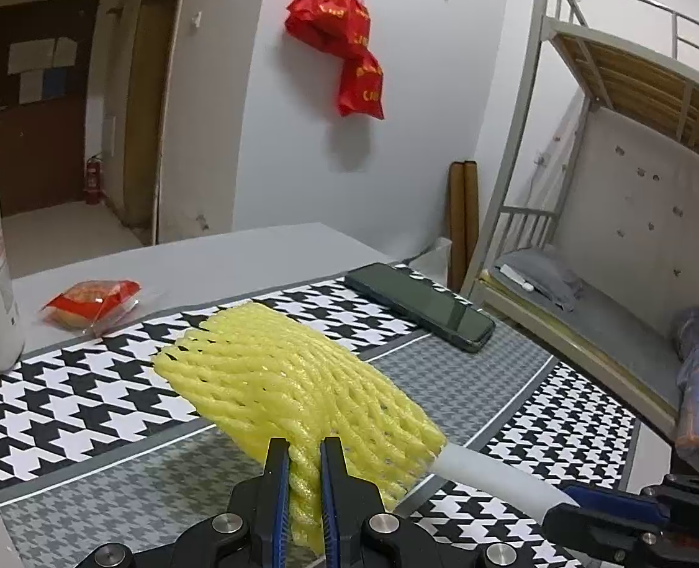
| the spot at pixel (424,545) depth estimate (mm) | 65 |
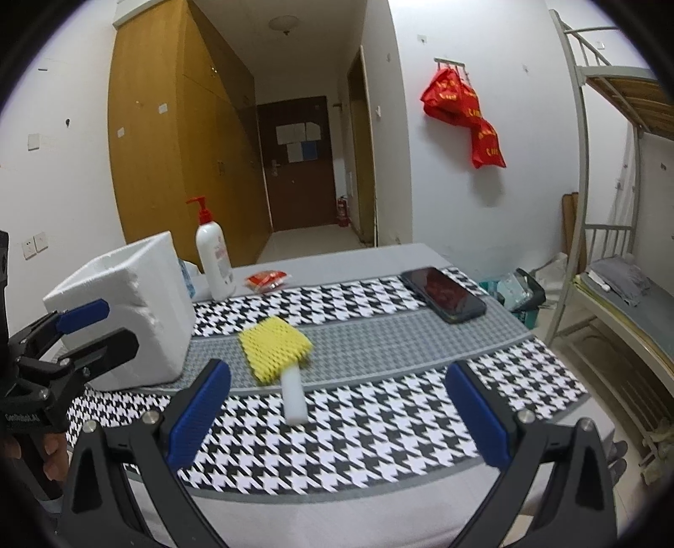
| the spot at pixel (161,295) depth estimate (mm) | 278 |
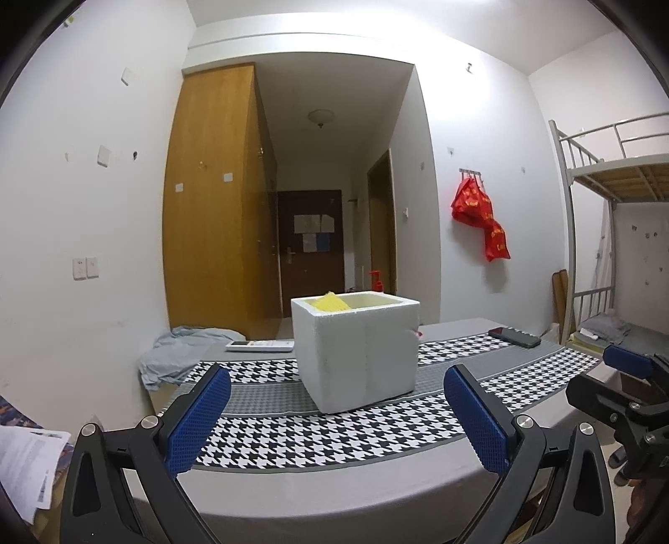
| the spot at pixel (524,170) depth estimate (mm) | 1624 |
